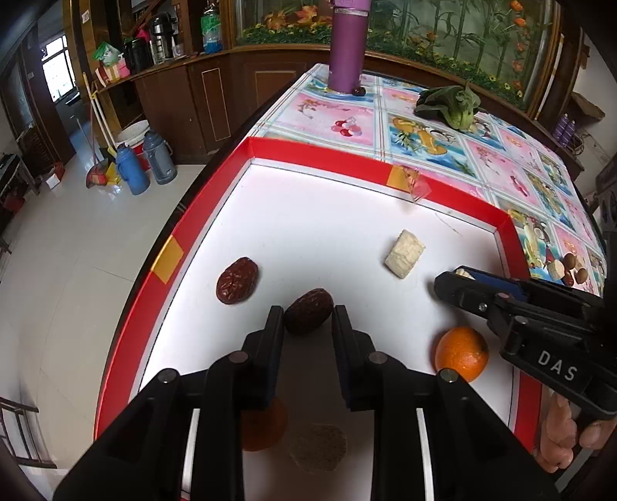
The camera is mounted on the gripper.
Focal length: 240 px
Prompt: what's the real distance the red-rimmed tray located at [328, 154] to the flat tan round slice located at [318, 447]
Answer in cm.
Response: 19.1

Prompt: please estimate depth for point [417, 95]
Answer in cm.
Response: 37.5

Prompt: Is point [118, 138] nearer the camera than point [413, 292], or is it the reverse?
Response: point [413, 292]

